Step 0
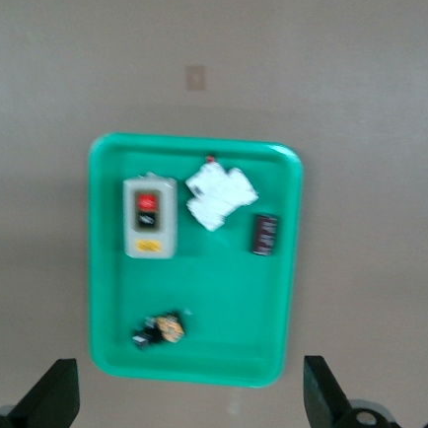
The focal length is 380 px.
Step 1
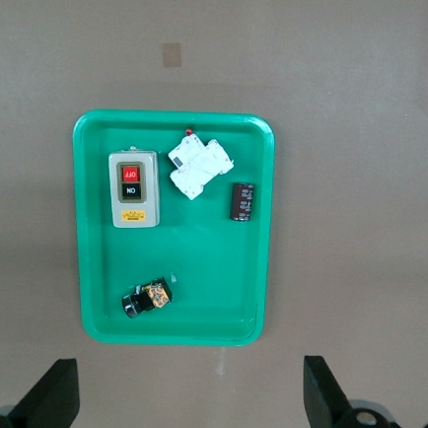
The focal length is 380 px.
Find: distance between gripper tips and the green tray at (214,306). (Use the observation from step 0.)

37.2 cm

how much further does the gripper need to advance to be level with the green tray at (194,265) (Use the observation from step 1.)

39.6 cm

